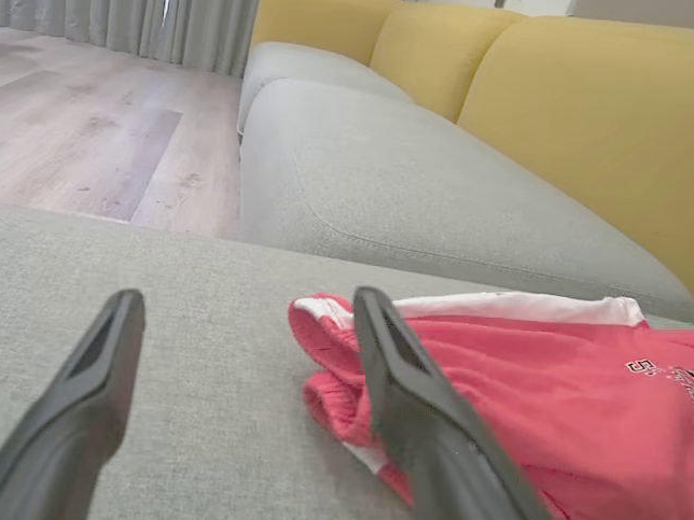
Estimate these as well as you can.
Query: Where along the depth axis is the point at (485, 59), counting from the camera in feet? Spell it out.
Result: five feet
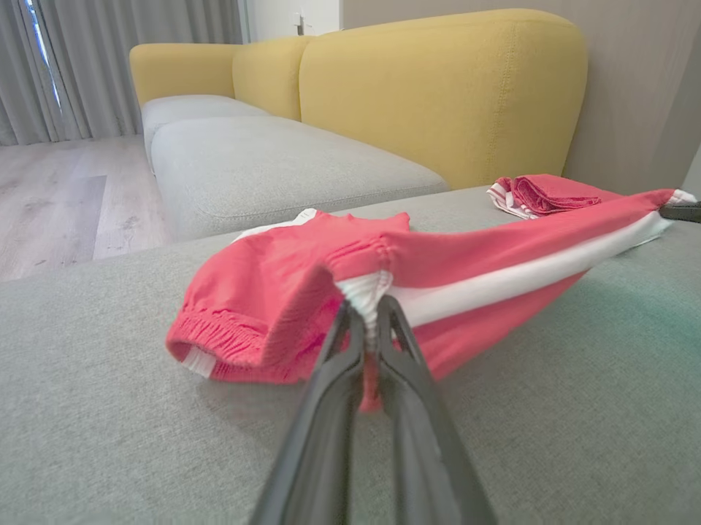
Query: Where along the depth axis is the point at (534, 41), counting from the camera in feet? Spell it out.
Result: two feet
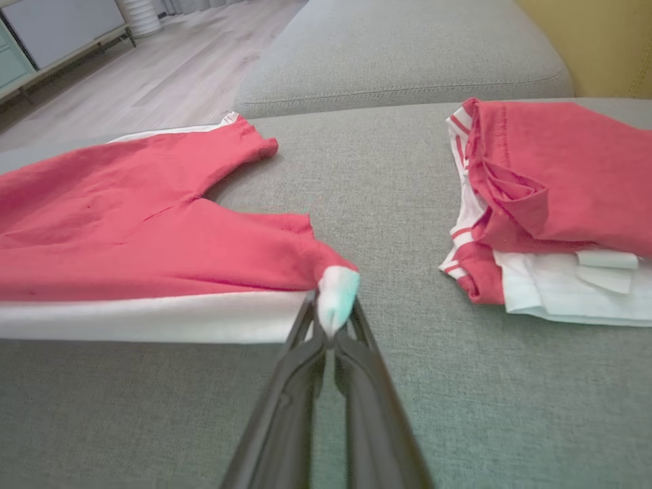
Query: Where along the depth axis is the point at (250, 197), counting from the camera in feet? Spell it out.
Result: one foot
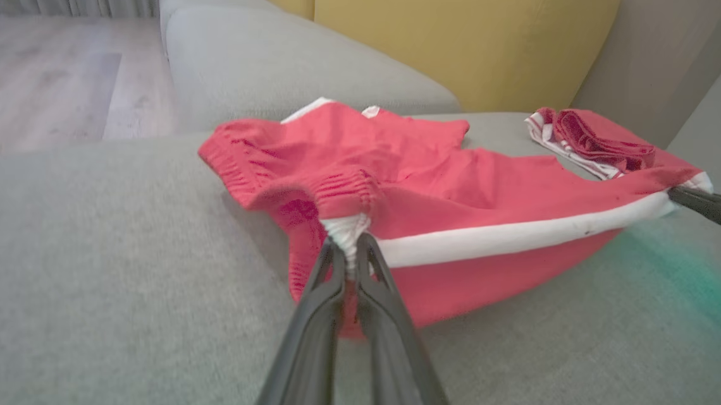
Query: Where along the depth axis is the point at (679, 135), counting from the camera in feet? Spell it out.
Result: three feet
